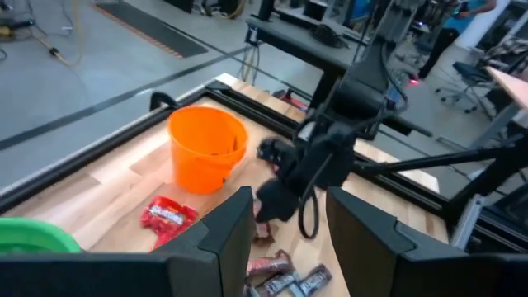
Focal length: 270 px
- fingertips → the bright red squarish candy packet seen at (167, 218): 38.7 centimetres.
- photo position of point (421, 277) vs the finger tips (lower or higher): Lower.
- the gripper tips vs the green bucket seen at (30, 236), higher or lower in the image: Higher.
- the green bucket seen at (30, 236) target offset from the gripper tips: Left: 24.7 centimetres, down: 11.5 centimetres and forward: 12.2 centimetres.
